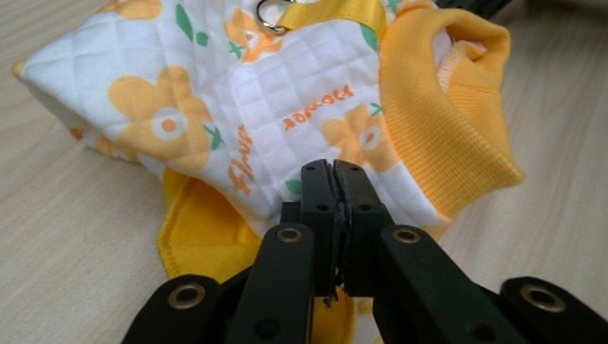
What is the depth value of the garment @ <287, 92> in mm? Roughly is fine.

111

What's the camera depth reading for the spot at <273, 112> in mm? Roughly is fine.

109

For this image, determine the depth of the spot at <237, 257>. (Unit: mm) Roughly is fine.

89

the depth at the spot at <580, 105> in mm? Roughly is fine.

177

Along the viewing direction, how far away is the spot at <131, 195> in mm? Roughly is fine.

116

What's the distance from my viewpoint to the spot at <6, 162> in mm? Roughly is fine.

115

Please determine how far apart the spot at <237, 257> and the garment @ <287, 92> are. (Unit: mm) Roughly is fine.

59

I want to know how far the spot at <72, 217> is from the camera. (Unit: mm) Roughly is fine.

109

